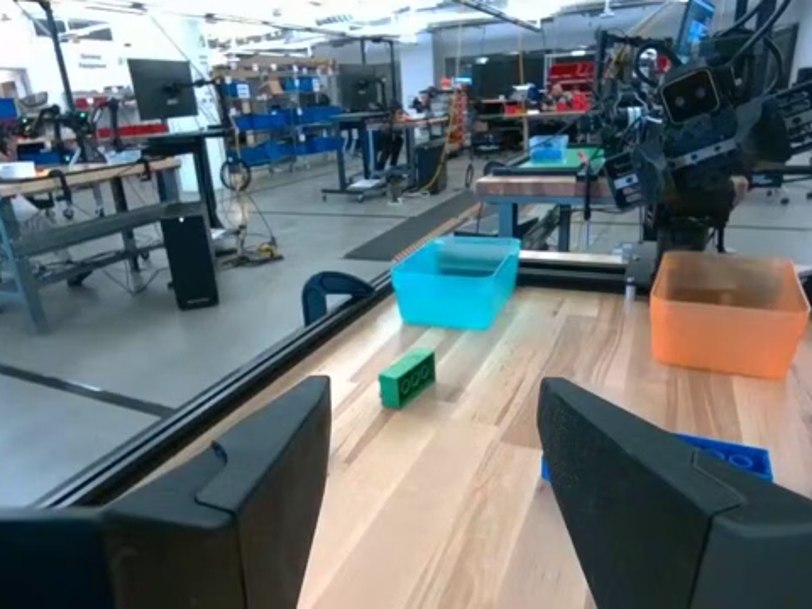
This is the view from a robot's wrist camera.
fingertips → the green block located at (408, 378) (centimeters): 39.1
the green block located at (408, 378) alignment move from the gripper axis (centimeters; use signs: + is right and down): 0.1, 17.3
